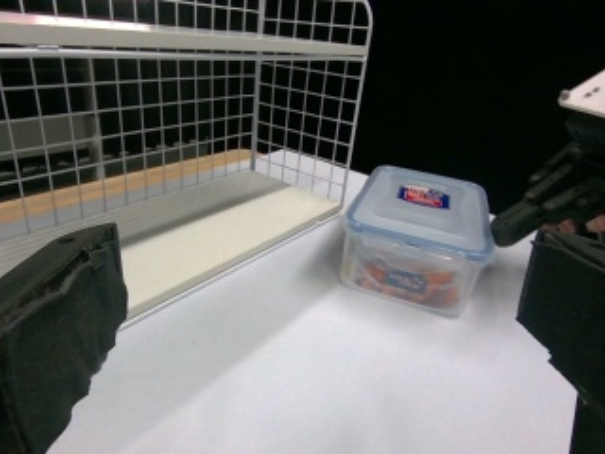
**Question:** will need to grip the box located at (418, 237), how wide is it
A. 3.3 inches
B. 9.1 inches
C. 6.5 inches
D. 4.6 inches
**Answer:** D

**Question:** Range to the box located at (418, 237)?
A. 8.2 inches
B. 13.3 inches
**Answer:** B

